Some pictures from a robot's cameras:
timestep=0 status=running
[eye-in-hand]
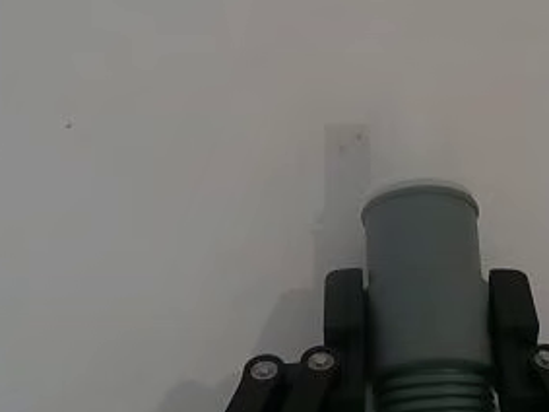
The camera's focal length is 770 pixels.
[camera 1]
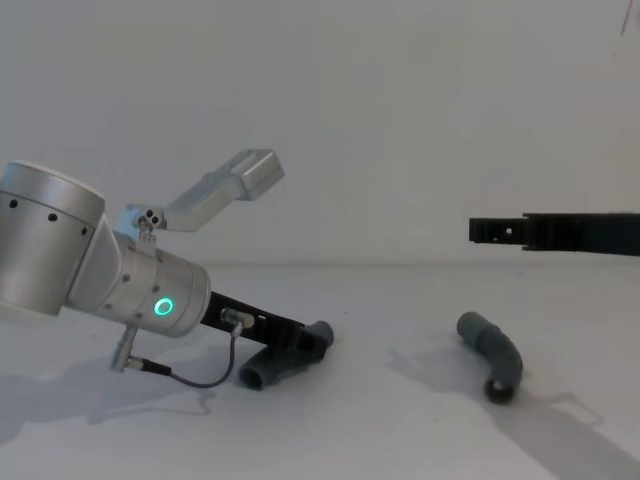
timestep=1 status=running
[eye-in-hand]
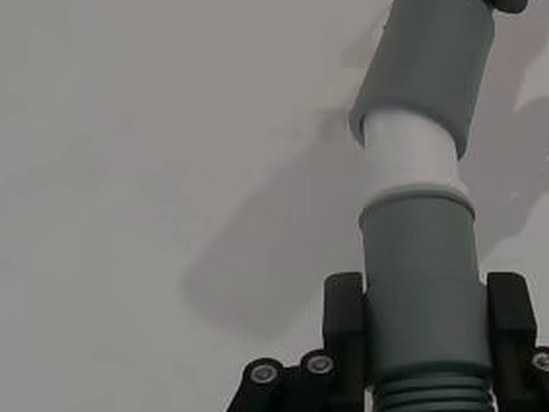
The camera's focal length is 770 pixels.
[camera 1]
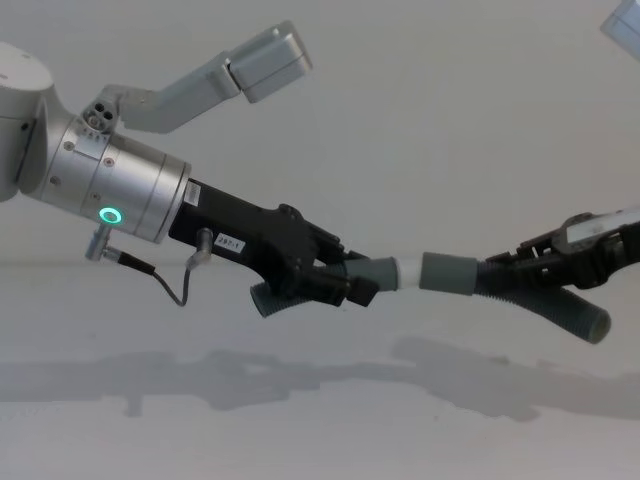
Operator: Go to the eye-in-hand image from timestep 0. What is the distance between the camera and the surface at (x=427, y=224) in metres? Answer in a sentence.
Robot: The z-distance from the camera to the surface at (x=427, y=224) is 0.165 metres.
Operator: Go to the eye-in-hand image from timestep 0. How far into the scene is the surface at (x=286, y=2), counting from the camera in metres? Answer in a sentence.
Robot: By my estimate, the surface at (x=286, y=2) is 0.227 metres from the camera.
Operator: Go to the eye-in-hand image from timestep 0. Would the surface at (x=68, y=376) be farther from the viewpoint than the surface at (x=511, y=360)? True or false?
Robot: True
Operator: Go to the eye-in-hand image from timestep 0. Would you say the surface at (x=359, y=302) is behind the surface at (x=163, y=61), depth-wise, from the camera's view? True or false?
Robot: False
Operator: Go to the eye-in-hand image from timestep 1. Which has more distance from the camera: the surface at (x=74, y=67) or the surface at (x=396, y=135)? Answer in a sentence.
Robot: Of the surface at (x=396, y=135) and the surface at (x=74, y=67), the one sitting further away is the surface at (x=74, y=67).
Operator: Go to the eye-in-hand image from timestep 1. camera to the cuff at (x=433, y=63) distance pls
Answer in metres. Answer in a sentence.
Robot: The estimated depth of the cuff at (x=433, y=63) from the camera is 0.176 metres.
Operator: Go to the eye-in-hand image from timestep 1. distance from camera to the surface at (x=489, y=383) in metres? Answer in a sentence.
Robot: The image puts the surface at (x=489, y=383) at a depth of 0.151 metres.
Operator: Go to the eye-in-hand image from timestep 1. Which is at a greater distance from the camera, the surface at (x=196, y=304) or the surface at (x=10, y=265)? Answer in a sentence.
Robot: Between the surface at (x=196, y=304) and the surface at (x=10, y=265), the one lying at greater depth is the surface at (x=10, y=265).
